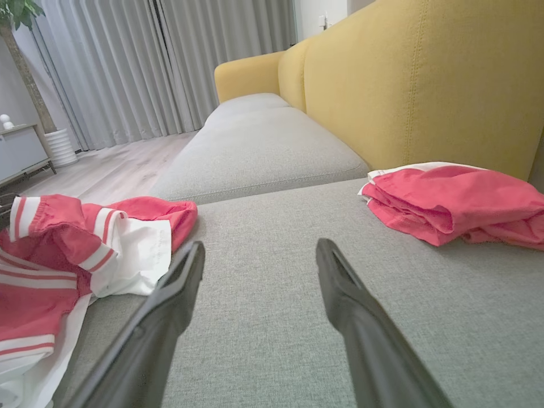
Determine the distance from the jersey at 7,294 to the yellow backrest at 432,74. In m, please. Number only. 0.663
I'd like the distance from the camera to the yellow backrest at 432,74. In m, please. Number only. 0.517
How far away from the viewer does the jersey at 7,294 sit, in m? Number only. 0.210
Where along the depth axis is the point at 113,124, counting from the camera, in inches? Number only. 137.5
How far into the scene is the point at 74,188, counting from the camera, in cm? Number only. 205.9
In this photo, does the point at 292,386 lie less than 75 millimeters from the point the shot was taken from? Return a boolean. false
